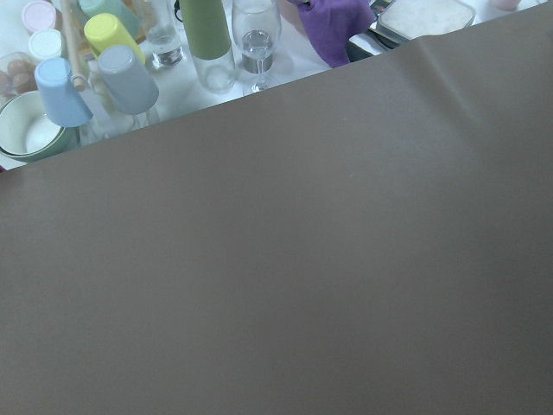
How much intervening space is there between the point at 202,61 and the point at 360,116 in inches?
11.08

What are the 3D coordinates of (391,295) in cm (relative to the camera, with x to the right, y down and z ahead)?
(14.1, 10.5, 49.5)

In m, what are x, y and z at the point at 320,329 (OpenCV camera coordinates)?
(0.052, 0.144, 0.482)

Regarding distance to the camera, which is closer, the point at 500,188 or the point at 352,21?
the point at 500,188

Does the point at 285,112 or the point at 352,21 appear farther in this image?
the point at 352,21

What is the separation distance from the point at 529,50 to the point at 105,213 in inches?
27.22

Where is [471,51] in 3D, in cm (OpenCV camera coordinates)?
(31.0, -25.2, 63.9)

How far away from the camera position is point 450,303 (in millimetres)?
489

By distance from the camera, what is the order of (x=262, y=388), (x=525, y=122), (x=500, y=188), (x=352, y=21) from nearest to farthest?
(x=262, y=388) < (x=500, y=188) < (x=525, y=122) < (x=352, y=21)

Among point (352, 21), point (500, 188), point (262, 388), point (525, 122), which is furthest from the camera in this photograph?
point (352, 21)

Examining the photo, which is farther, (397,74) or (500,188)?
(397,74)

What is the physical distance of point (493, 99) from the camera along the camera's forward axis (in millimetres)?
603

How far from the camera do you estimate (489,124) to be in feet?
1.922

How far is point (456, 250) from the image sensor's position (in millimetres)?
515

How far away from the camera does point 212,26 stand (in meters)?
0.608

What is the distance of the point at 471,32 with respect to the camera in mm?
654

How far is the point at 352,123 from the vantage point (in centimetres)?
59.3

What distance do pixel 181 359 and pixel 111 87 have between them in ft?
1.300

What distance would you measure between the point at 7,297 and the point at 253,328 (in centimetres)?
31.6

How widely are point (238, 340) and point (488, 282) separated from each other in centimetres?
31.6

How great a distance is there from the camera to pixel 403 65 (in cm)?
62.9

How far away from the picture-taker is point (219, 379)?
1.522 ft

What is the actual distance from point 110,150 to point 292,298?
0.338m
